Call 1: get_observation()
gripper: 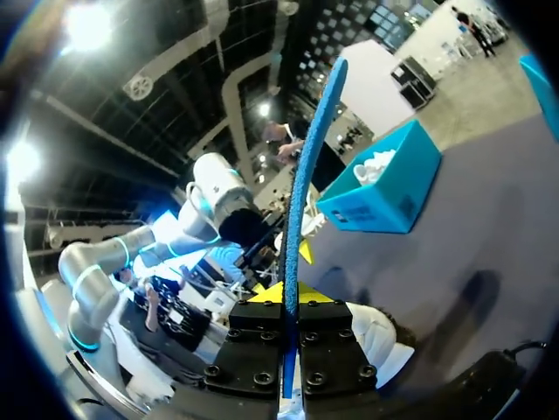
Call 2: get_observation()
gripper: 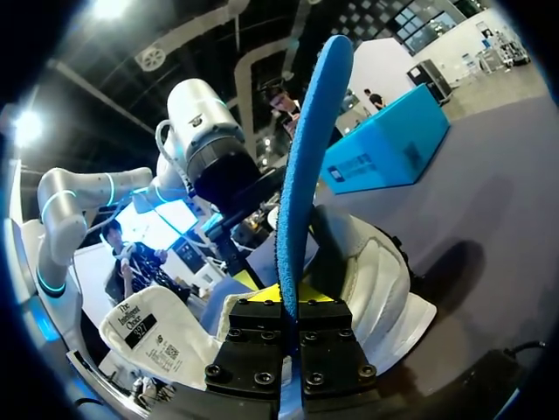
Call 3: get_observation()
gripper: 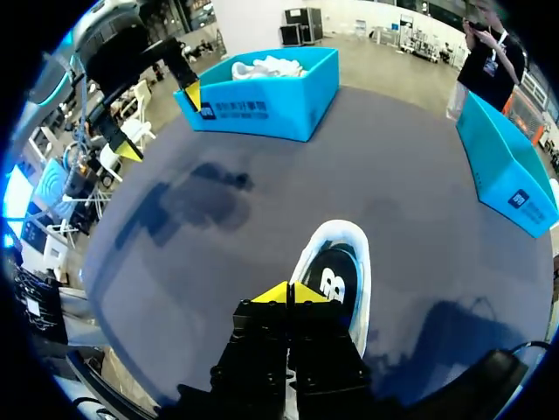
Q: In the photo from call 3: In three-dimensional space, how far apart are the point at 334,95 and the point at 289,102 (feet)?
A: 0.8 ft
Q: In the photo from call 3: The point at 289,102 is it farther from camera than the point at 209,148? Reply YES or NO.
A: NO
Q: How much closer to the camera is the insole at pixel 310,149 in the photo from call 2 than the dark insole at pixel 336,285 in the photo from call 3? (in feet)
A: 0.3 ft
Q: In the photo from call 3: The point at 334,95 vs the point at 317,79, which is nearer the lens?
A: the point at 317,79
